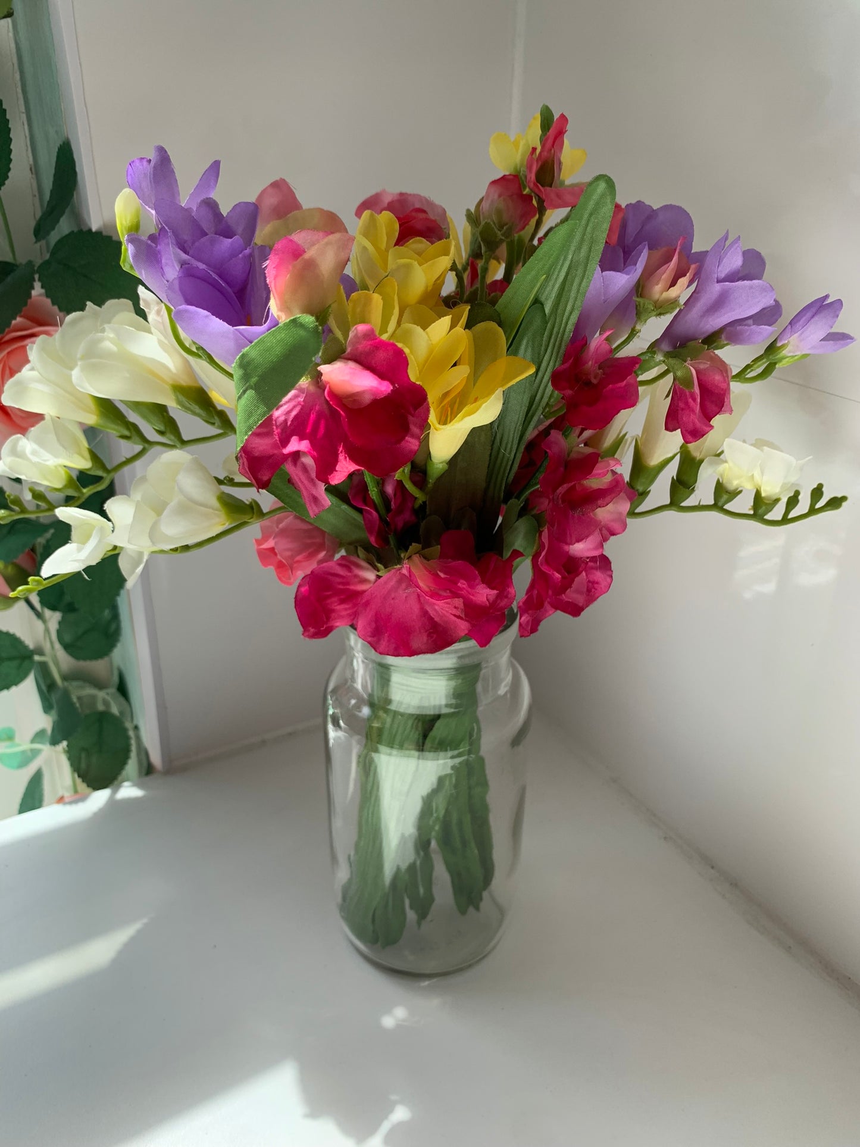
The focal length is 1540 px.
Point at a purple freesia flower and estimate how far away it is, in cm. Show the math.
Position in the image: (202, 259)
Opposite edges: (144, 156), (246, 346)
Size in the image = √((246 − 144)² + (346 − 156)²) = 216 px
Real size ≈ 8.2 cm
Depth = focal length × real size / size in the image = 1540 × 8.2 / 216 = 58.5 cm
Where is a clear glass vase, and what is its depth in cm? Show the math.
Position in the image: (428, 801)
Opposite edges: (418, 973), (431, 656)
Size in the image = √((431 − 418)² + (973 − 656)²) = 317 px
Real size ≈ 15.7 cm
Depth = focal length × real size / size in the image = 1540 × 15.7 / 317 = 76.3 cm
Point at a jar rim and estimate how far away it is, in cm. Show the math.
Position in the image: (449, 654)
Opposite edges: (350, 647), (513, 640)
Size in the image = √((513 − 350)² + (647 − 640)²) = 163 px
Real size ≈ 7.5 cm
Depth = focal length × real size / size in the image = 1540 × 7.5 / 163 = 70.9 cm
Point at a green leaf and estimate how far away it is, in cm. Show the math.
Position in the image: (561, 316)
Opposite edges: (485, 513), (599, 175)
Size in the image = √((599 − 485)² + (513 − 175)²) = 357 px
Real size ≈ 14.2 cm
Depth = focal length × real size / size in the image = 1540 × 14.2 / 357 = 61.3 cm
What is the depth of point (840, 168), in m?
0.697
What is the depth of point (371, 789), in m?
0.745
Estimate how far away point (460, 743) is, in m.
0.726
